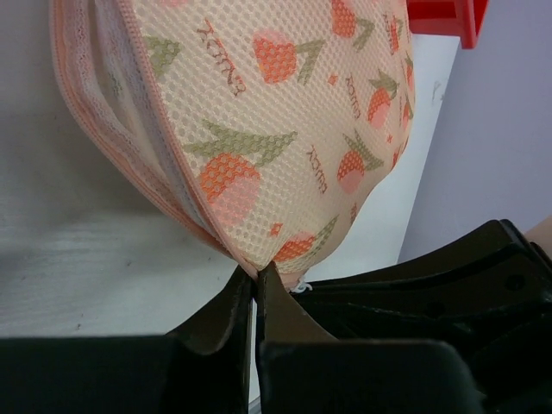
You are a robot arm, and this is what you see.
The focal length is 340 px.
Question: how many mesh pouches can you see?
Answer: there's just one.

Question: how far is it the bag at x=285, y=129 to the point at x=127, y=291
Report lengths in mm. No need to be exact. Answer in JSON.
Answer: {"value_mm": 120}

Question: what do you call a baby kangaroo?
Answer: a joey

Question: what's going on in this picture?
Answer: a black gripper is pinching the corner of a fruit-patterned mesh bag over a pale surface, with a bit of something red at the top edge.

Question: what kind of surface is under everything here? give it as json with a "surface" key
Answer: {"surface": "smooth, whitish flat surface"}

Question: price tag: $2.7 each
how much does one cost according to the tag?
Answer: $2.7

